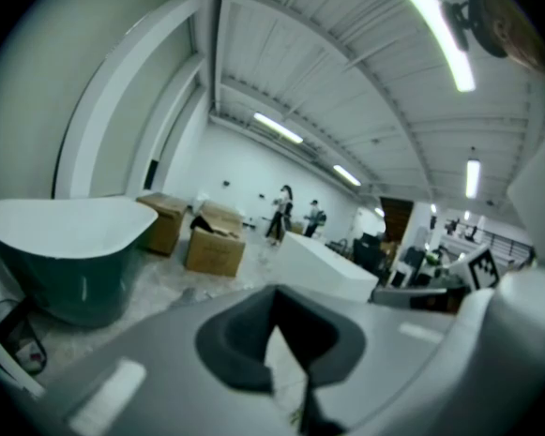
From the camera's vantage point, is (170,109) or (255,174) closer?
(170,109)

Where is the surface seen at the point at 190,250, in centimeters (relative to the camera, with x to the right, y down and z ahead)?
(-79.8, 32.2, 126.2)

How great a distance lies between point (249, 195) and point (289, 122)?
2.288m

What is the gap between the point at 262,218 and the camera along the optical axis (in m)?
3.969

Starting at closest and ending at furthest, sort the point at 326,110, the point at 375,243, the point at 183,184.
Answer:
the point at 375,243
the point at 326,110
the point at 183,184

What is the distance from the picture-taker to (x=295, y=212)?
4.776m

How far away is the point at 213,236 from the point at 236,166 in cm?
304.7

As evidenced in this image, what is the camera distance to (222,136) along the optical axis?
3.520 metres

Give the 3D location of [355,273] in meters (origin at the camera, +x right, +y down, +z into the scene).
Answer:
(0.925, 0.626, 1.400)

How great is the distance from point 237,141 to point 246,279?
3.672m

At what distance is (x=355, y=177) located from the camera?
391.7cm

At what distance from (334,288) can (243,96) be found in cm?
338.4

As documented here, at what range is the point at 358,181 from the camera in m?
3.772

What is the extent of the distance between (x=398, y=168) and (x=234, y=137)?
4381mm

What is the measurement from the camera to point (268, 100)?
2.251 m

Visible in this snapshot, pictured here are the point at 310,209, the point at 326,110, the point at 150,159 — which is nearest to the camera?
the point at 150,159

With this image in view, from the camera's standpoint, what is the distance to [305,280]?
1624 millimetres

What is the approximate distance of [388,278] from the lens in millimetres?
3090

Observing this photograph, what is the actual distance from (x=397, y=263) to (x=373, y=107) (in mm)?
3882

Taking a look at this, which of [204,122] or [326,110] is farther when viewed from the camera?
[204,122]

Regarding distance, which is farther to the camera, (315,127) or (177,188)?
(177,188)

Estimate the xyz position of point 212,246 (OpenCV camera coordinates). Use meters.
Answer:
(-0.597, 0.281, 1.338)

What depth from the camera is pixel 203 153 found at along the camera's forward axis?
11.293ft
